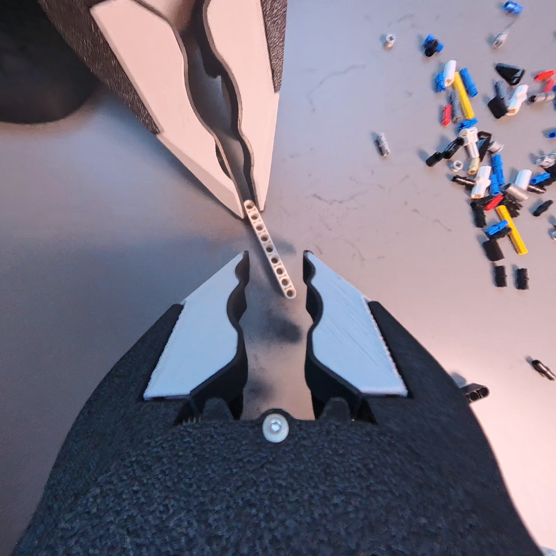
Is it the spot at pixel x=104, y=259 or the spot at pixel x=442, y=176 that's closer to the camera?

spot at pixel x=104, y=259

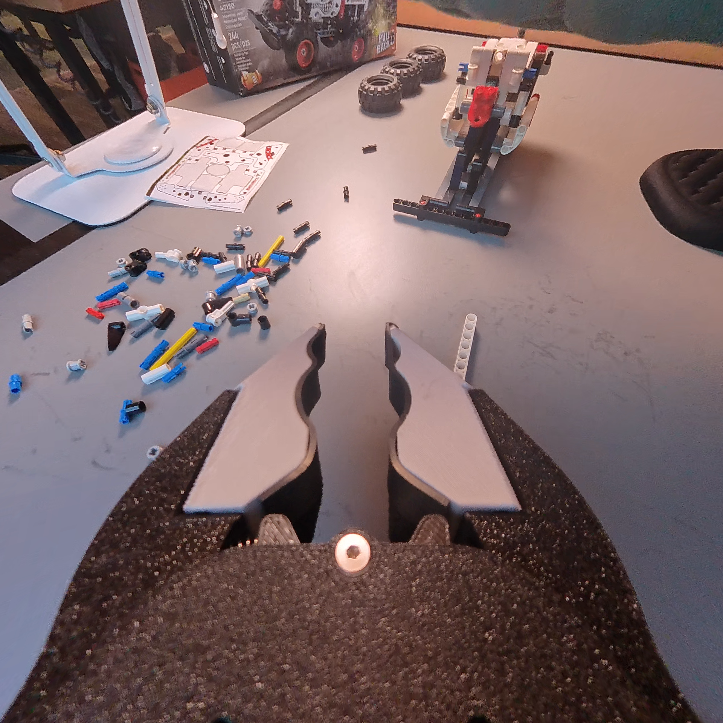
Is it the spot at pixel x=470, y=652 or the spot at pixel x=239, y=181 that's closer to the camera?

spot at pixel x=470, y=652

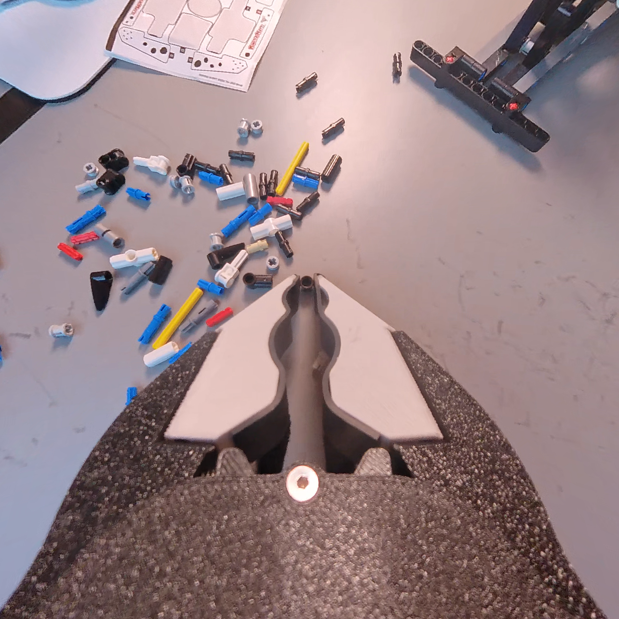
Is it the spot at pixel x=184, y=397 or the spot at pixel x=227, y=123 that's closer to the camera?

spot at pixel x=184, y=397

